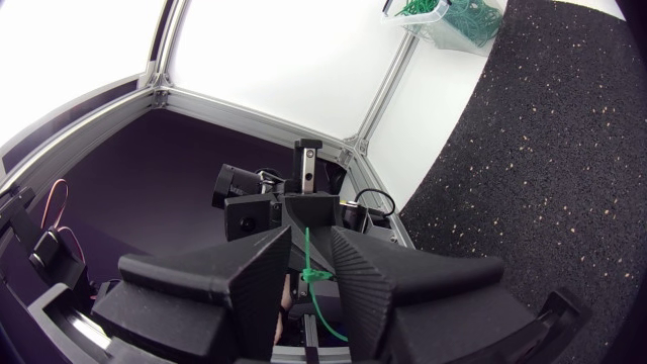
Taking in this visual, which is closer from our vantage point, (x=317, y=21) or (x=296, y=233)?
(x=296, y=233)

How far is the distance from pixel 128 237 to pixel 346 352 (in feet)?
5.165

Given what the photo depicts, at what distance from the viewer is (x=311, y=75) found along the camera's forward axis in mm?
701

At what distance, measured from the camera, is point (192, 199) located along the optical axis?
1652mm

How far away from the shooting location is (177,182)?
1.712 metres

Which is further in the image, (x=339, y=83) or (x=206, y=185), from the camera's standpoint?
(x=206, y=185)

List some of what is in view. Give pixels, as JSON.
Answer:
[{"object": "tie", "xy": [315, 275]}]

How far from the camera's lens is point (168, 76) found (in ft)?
2.065

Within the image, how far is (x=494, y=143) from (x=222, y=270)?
41.6 centimetres

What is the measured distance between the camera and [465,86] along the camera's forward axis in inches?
15.67

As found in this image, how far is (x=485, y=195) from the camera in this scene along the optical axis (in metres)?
0.295

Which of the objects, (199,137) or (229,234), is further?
(199,137)

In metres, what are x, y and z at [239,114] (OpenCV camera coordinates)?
(-0.245, -0.182, 0.708)

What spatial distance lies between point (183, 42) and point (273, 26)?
0.310 m

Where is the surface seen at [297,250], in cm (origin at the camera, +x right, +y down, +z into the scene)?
(-1.2, 6.0, 16.6)

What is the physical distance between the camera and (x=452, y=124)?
16.57 inches

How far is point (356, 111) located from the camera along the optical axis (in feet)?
2.543

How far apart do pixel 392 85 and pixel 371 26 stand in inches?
8.30
